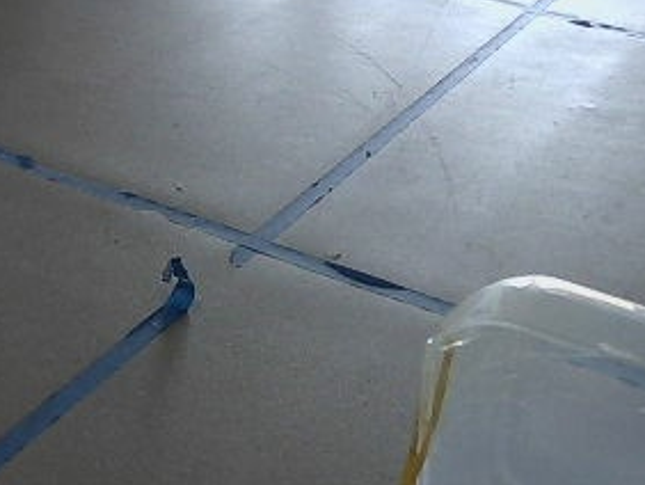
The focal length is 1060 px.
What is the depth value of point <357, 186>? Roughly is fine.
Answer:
55 cm
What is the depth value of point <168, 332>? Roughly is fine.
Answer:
43 cm
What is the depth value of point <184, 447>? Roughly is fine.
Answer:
38 cm
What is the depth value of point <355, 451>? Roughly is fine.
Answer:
38 cm
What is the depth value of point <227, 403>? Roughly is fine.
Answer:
40 cm
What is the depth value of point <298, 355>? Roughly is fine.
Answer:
42 cm
